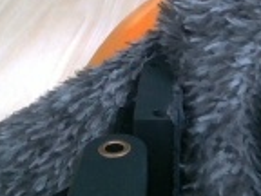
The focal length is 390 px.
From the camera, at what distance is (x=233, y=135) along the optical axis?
0.256ft

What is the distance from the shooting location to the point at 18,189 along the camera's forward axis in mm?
92

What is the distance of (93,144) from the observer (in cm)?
7.5

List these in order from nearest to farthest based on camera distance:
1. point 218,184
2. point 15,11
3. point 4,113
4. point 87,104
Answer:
point 218,184
point 87,104
point 4,113
point 15,11

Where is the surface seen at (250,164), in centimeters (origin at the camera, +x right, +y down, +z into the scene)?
(2.4, 1.3, 7.7)

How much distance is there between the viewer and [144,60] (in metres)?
0.105

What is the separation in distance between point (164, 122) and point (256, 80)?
0.024 m

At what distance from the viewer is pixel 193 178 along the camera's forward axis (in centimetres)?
8.0

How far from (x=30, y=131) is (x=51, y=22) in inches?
8.06

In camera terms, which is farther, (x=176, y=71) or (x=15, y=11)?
(x=15, y=11)

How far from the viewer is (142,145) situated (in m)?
0.073

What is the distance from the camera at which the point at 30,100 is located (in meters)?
0.257

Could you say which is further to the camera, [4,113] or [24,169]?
[4,113]

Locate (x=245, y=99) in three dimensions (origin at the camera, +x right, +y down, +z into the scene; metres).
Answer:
(0.025, 0.000, 0.082)

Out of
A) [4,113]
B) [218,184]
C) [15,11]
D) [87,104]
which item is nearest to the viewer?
[218,184]

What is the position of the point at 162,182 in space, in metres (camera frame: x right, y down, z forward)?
(0.007, 0.017, 0.080)

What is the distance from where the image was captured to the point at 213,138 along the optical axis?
0.259 feet

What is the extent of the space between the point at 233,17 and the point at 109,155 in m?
0.043

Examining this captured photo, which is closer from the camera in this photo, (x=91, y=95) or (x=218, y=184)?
(x=218, y=184)

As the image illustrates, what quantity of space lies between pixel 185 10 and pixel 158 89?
0.070 feet

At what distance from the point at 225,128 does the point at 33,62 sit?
0.696 feet

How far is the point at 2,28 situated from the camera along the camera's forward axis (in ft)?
0.940
